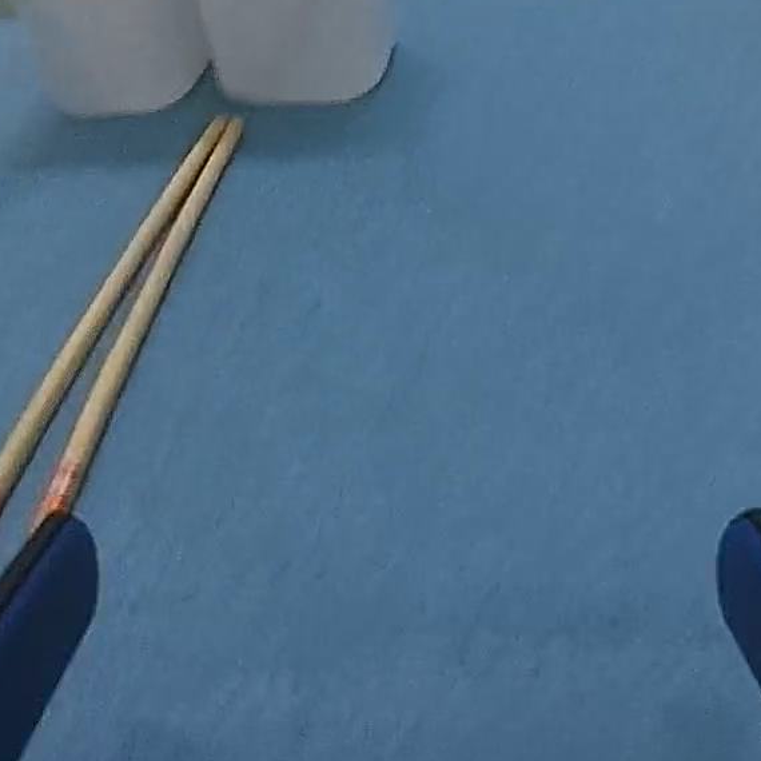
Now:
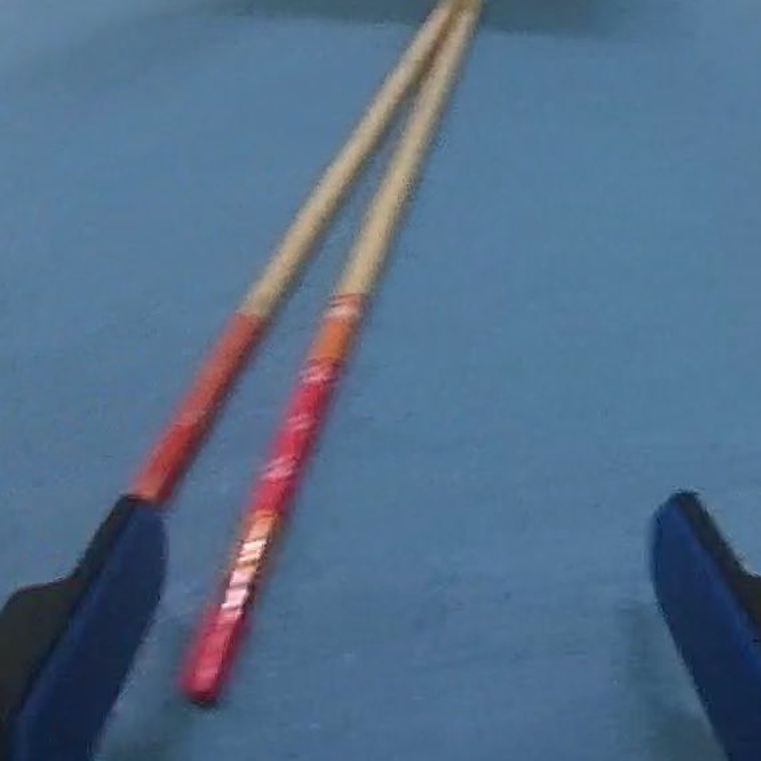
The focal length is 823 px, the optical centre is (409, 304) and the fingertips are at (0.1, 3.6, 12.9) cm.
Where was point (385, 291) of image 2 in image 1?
[101, 459]
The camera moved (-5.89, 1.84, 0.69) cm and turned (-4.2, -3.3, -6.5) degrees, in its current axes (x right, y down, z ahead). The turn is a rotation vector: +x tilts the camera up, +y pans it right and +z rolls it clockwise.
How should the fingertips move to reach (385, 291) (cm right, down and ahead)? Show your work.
In image 1: (101, 459)
Lens distortion: too large to triangulate
Estimated depth ≈ 18.3 cm
Right of the camera = (x - centre x) · depth / focal length = (385 - 409) · 18.3 / 823 = -0.5 cm
Down from the camera = (y - centre y) · depth / focal length = (291 - 304) · 18.3 / 823 = -0.3 cm
From the fingertips = (right, down, depth) - fingertips = (-0.5, -0.3, 18.3) - (0.1, 3.6, 12.9) = (-0.6, -3.9, 5.4) cm
Between the fingers? no
